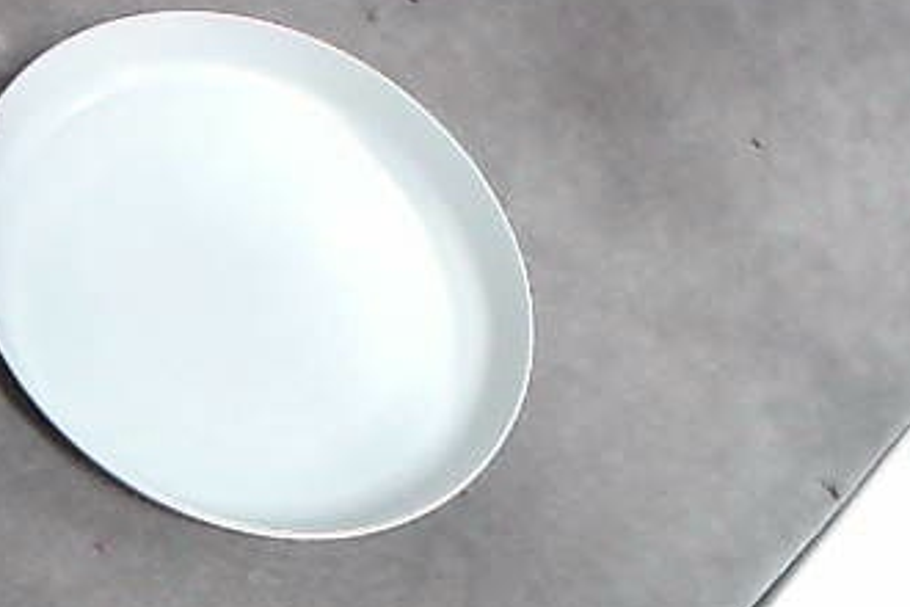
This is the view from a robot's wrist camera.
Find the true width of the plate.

Approximately 0.187 m.

